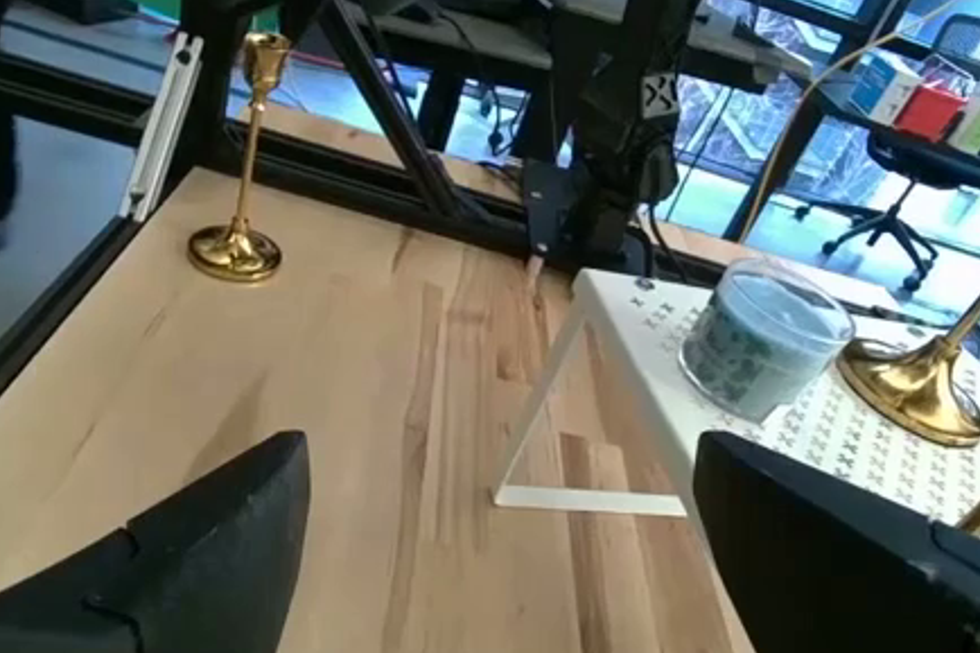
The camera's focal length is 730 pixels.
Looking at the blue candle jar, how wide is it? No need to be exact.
5 cm
